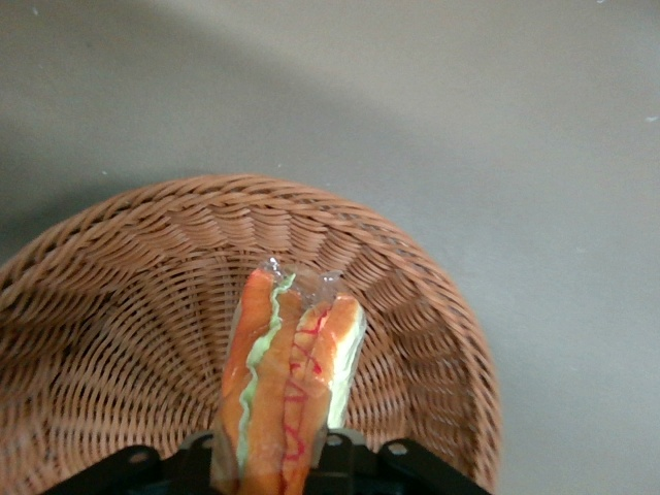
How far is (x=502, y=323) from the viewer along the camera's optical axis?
279mm

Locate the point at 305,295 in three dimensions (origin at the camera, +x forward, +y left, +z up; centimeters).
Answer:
(14.3, 1.0, -1.5)

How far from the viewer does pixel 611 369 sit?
0.296 metres

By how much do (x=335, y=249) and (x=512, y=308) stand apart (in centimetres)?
14.6

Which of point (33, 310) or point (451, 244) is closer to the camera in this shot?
point (33, 310)

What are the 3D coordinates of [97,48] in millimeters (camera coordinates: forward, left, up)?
(227, 135, 116)

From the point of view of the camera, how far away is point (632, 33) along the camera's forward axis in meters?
0.285

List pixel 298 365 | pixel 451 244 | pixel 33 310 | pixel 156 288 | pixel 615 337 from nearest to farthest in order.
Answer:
pixel 298 365
pixel 33 310
pixel 156 288
pixel 451 244
pixel 615 337

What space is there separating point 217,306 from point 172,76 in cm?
13.8

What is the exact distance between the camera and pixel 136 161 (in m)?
0.233

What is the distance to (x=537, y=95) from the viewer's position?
27.5cm

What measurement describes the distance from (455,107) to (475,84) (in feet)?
0.073

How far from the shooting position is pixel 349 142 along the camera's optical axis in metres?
0.254

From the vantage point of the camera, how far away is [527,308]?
28.2 cm

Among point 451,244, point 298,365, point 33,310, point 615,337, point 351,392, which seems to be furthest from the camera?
point 615,337

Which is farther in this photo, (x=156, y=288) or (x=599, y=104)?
(x=599, y=104)

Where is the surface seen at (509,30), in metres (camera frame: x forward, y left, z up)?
(0.269, -0.120, 0.150)

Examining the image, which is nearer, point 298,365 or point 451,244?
point 298,365

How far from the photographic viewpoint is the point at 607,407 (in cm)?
29.7

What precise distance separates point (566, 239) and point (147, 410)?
0.971 feet

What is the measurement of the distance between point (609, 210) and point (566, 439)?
171 millimetres

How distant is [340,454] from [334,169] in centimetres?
18.0

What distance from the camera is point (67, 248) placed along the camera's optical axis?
0.183 meters
